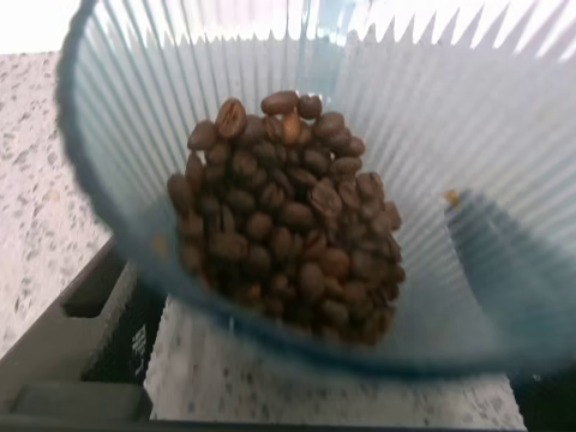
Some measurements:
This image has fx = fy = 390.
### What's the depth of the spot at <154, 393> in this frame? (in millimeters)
Approximately 128 millimeters.

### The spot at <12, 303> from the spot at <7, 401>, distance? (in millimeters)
93 millimeters

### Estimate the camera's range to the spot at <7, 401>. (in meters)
Depth: 0.062 meters.

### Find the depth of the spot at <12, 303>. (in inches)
Maybe 5.4 inches.

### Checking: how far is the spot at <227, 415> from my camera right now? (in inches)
I'd say 5.0 inches.

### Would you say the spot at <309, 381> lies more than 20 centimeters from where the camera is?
no

